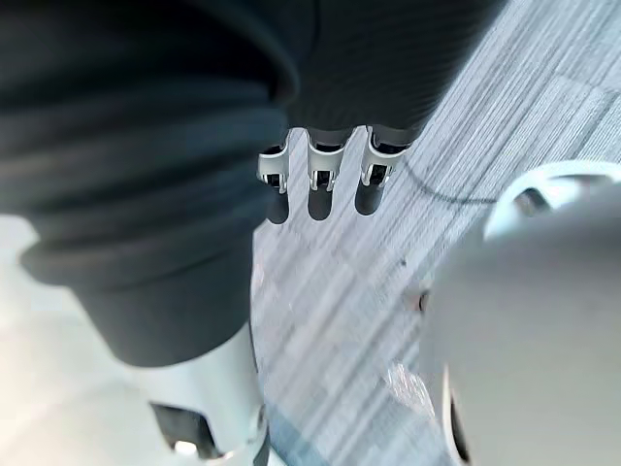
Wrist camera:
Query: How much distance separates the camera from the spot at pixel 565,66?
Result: Around 476mm.
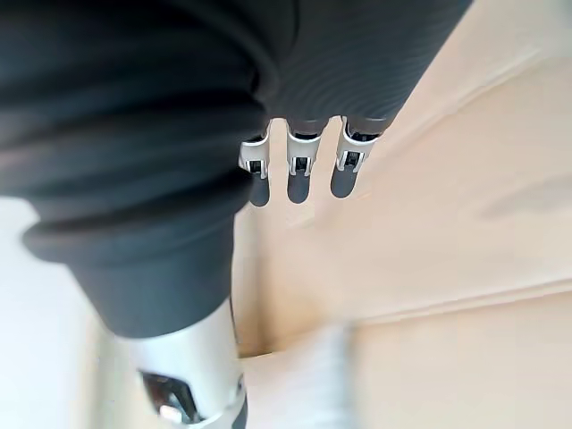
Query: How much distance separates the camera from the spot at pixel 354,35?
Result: Around 57mm.
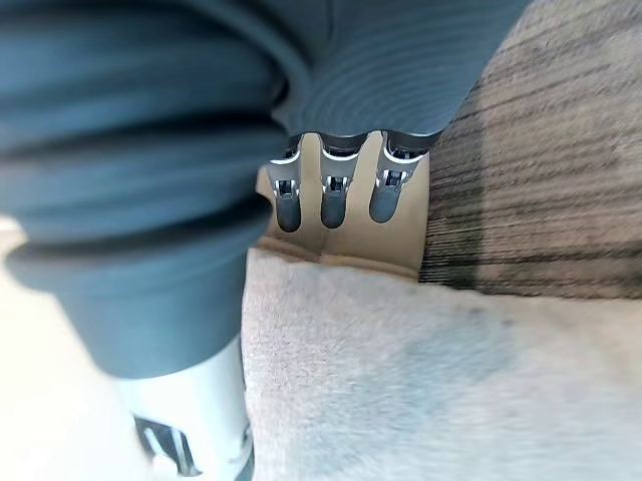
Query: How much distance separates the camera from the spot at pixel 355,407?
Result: Around 161mm.
